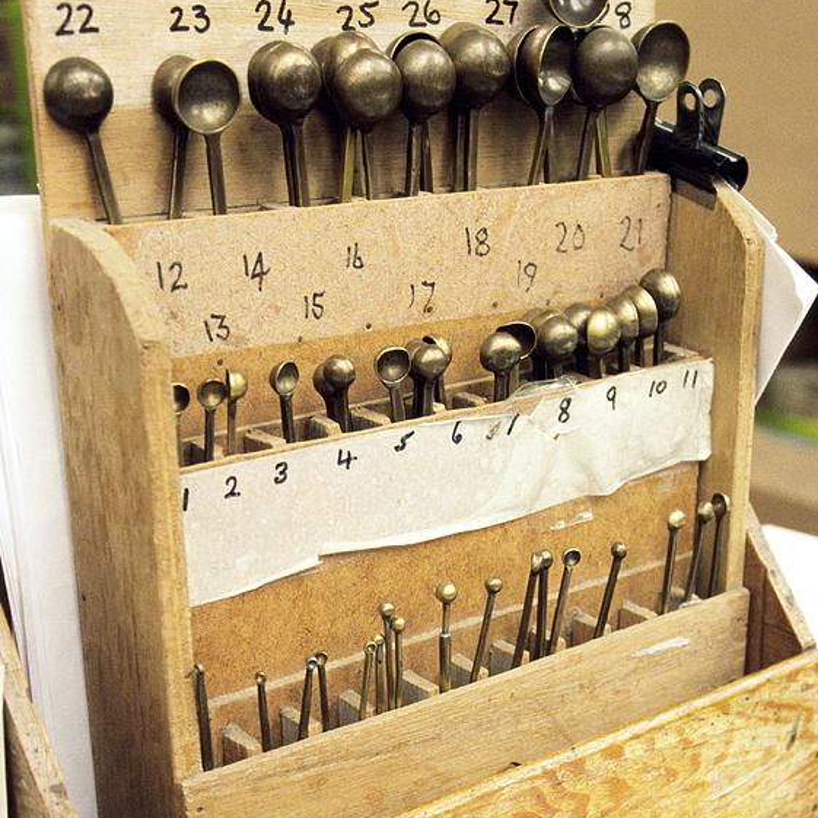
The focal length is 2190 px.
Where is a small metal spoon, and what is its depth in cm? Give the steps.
Position in the image: (473, 91)
Edge pixels: (464, 190), (477, 26)
Span in the image = √((477 - 464)² + (190 - 26)²) = 165 px
Actual span ≈ 7.8 cm
Depth = focal length · actual span / span in the image = 2190 · 7.8 / 165 = 103.5 cm
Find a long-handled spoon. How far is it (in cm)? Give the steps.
Position in the image: (83, 115)
Edge pixels: (67, 59), (117, 222)
Span in the image = √((117 - 67)² + (222 - 59)²) = 170 px
Actual span ≈ 7.4 cm
Depth = focal length · actual span / span in the image = 2190 · 7.4 / 170 = 95.3 cm
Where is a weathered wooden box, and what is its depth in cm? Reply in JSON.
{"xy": [414, 792], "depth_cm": 104.7}
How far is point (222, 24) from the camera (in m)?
0.990
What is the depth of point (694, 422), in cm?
115.3
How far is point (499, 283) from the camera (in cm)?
108.7
